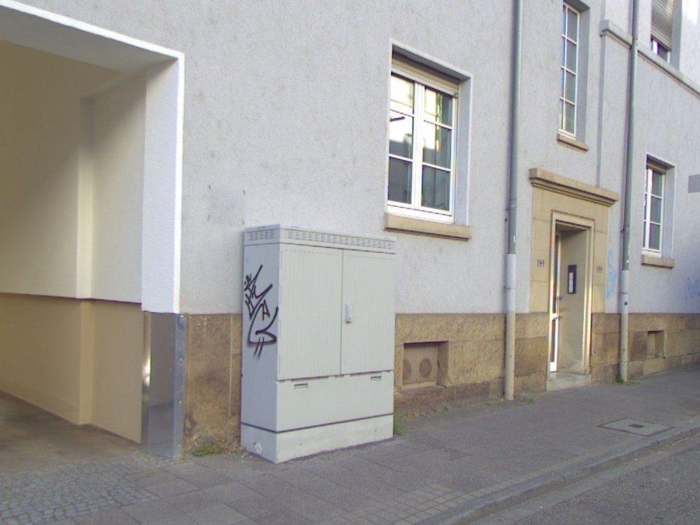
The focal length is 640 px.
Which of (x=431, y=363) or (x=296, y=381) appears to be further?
(x=431, y=363)

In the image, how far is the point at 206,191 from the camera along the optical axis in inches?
207

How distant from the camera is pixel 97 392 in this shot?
6173mm

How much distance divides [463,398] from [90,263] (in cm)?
444

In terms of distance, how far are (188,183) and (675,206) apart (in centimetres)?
1066

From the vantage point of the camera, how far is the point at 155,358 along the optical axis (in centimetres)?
508

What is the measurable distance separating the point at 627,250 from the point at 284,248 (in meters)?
7.75

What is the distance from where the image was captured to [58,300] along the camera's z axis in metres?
6.65

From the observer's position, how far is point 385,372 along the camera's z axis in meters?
5.91

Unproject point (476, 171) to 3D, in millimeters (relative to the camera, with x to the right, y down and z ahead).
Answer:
(1540, -1058, 7950)

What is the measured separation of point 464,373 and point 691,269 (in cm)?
789

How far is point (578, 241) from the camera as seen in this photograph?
10.3 meters

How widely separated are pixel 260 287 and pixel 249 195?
0.81 meters

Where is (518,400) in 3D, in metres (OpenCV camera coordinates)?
(2.12, 1.67, 8.05)

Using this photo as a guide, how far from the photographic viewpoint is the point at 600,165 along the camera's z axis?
10396mm

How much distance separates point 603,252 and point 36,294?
26.9 feet

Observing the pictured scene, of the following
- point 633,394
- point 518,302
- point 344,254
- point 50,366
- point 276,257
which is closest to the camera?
point 276,257

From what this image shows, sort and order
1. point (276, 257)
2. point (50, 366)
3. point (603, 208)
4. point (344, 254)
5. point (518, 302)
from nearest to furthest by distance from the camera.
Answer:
1. point (276, 257)
2. point (344, 254)
3. point (50, 366)
4. point (518, 302)
5. point (603, 208)

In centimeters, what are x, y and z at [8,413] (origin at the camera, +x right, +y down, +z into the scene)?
(-347, 148, 638)

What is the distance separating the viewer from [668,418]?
7486 millimetres

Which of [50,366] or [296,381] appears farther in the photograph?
[50,366]

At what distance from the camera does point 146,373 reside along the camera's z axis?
208 inches

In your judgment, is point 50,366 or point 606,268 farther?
point 606,268
